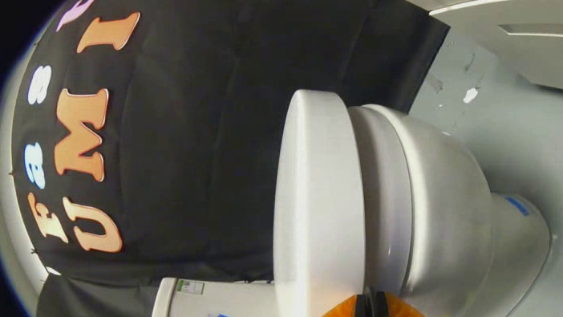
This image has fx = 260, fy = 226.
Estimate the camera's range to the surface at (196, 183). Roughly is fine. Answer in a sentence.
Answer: The depth is 1.04m.
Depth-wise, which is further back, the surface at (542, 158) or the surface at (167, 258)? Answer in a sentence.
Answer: I think the surface at (167, 258).
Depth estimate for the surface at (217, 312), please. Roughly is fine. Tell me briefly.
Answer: About 0.46m from the camera.
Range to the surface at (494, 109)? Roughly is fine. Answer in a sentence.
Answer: I'd estimate 0.42m.
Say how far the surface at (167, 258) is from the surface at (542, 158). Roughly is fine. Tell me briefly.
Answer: Straight line: 1.54m.
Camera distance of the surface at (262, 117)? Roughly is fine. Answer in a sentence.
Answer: Its depth is about 0.94m.
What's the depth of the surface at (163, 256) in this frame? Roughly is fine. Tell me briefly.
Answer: Estimated at 1.21m.
